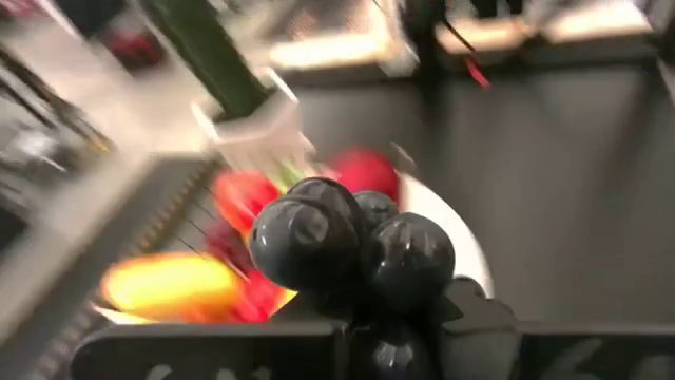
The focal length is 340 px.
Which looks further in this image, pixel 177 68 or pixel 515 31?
pixel 177 68

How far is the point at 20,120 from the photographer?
2.831m

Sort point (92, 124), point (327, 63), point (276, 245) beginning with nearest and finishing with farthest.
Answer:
point (276, 245) → point (327, 63) → point (92, 124)

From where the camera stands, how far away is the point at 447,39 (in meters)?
0.617

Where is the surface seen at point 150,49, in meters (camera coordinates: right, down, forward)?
(-1.774, -1.342, 3.156)

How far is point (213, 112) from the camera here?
0.466 metres

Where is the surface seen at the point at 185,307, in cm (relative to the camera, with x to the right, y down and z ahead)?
(-15.2, 11.2, 33.2)

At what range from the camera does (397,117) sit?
21.88 inches

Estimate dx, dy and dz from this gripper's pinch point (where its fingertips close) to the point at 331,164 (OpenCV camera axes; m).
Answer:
(-0.024, -0.063, 0.412)

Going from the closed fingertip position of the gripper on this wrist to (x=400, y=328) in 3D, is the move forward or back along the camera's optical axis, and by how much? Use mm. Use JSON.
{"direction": "back", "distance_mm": 36}

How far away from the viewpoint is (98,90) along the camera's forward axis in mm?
3157

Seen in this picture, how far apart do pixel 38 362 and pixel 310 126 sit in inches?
18.81

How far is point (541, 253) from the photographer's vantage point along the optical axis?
13.90 inches

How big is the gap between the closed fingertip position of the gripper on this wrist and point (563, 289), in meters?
0.304

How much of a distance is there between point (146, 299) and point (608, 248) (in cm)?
45.6

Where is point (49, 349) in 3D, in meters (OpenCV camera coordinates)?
(-0.344, 0.185, 0.399)

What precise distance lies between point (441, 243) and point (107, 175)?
8.712 ft

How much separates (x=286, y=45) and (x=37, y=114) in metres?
3.104

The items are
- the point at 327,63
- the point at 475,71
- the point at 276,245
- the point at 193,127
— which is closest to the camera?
the point at 276,245

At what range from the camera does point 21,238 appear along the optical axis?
2016 mm

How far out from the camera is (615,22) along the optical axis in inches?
21.45

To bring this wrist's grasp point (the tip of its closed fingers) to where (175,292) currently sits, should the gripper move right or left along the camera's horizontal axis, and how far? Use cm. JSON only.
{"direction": "left", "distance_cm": 17.1}

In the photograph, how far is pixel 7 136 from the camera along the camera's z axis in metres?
2.695

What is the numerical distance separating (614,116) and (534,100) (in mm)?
100

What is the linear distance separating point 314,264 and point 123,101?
11.314 feet

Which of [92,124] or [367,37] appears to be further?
[92,124]

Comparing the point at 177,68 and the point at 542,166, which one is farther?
the point at 177,68
